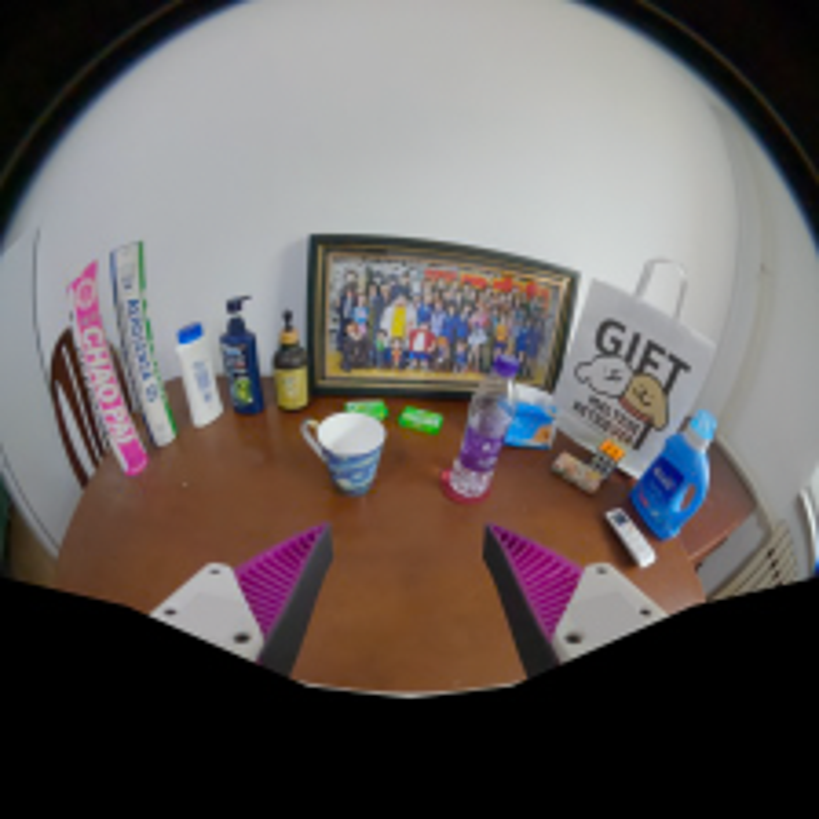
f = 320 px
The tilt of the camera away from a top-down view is 56°.
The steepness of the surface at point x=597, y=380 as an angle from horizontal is 87°.
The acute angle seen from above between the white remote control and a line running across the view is 73°.
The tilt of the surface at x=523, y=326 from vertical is 10°.
